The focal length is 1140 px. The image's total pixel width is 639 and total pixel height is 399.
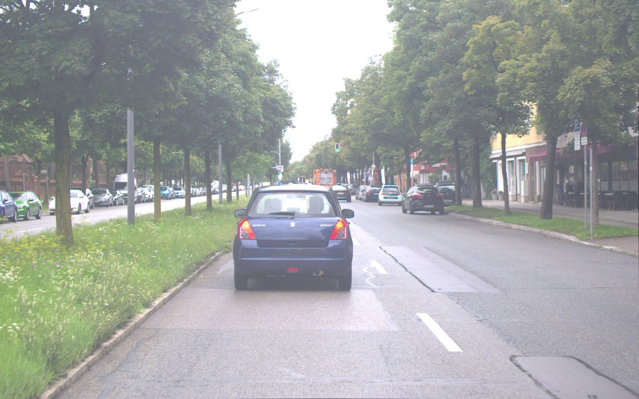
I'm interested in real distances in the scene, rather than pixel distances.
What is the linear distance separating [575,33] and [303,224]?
1940 centimetres

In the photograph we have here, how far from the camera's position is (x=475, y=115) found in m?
46.4

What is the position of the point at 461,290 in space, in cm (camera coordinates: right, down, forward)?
(208, 136, 1645)

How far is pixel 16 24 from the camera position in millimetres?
19360

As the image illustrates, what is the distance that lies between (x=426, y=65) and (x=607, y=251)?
27025 mm

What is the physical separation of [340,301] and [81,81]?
338 inches

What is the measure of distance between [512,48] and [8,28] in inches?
992

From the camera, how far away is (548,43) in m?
38.7

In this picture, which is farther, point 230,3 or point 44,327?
point 230,3

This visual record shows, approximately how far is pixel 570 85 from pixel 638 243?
6.36 m

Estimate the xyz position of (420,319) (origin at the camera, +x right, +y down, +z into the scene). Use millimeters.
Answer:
(1150, 1369, 12654)

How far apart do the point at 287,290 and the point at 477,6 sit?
113 feet

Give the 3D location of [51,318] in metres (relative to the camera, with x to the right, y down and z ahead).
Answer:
(-2.05, 0.94, 8.78)

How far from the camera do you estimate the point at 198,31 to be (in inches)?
754

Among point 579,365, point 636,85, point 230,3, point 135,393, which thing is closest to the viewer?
point 135,393

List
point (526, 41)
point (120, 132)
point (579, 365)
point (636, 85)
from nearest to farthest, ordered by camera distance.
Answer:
point (579, 365), point (636, 85), point (120, 132), point (526, 41)

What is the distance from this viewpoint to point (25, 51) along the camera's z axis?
738 inches

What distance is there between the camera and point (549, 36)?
37992 millimetres

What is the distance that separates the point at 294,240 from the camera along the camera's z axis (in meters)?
15.1

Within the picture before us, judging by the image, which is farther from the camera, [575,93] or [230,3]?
[575,93]

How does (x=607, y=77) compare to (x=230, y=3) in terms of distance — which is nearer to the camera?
(x=230, y=3)

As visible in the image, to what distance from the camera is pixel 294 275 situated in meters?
15.0

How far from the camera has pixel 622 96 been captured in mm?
31451
